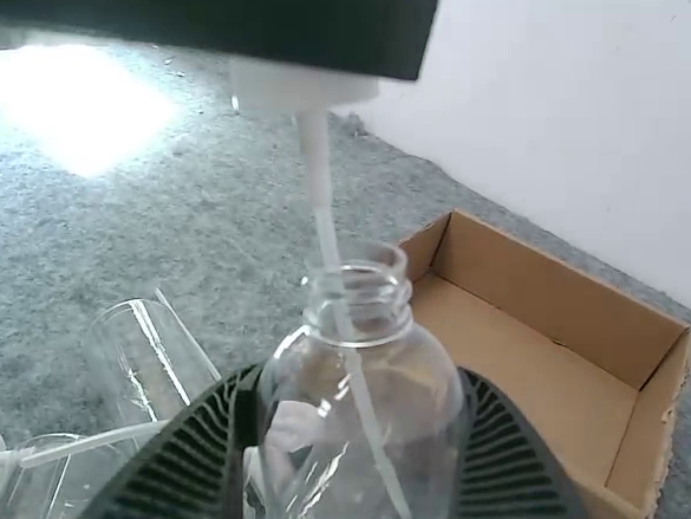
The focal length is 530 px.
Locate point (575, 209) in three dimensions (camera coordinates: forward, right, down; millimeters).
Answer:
(524, 226, -49)

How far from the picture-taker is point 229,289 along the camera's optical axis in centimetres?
36.3

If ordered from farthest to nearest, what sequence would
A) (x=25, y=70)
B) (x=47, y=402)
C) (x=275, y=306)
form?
(x=25, y=70)
(x=275, y=306)
(x=47, y=402)

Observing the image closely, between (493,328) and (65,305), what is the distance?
0.285 meters

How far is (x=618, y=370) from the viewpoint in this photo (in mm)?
363

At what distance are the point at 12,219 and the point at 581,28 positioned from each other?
0.477 metres

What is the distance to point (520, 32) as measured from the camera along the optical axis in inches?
19.70

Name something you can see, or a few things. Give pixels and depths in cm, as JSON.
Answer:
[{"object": "bottle", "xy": [350, 328], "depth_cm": 10.0}]

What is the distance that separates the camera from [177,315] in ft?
1.095

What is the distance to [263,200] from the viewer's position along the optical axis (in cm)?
45.1

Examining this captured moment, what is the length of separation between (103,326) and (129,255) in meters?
0.068

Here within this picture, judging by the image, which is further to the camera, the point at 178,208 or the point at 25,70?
the point at 25,70

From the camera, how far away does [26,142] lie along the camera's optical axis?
0.457m

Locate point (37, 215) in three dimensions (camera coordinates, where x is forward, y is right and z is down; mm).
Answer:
(383, -220, -31)

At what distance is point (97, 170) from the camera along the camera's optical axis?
441mm

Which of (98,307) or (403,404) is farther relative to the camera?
(98,307)

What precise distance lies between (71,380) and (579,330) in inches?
12.64

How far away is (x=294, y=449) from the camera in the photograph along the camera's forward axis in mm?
106
